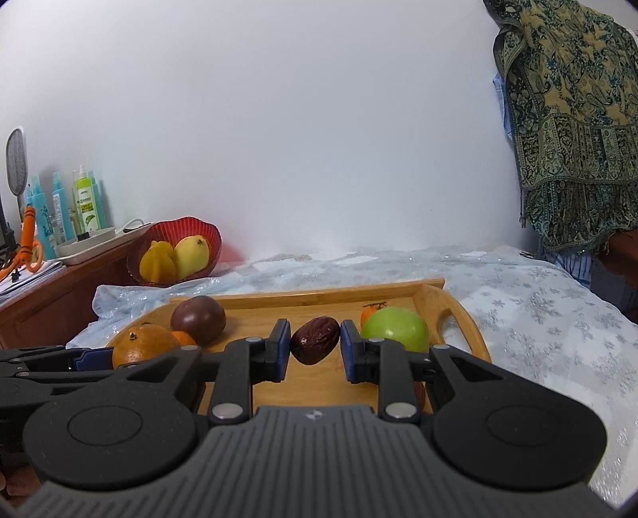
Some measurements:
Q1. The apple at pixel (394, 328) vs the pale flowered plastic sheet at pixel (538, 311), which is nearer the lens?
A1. The apple is closer to the camera.

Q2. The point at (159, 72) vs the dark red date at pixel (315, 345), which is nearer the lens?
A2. The dark red date at pixel (315, 345) is closer to the camera.

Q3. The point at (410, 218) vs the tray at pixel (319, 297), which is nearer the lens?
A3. The tray at pixel (319, 297) is closer to the camera.

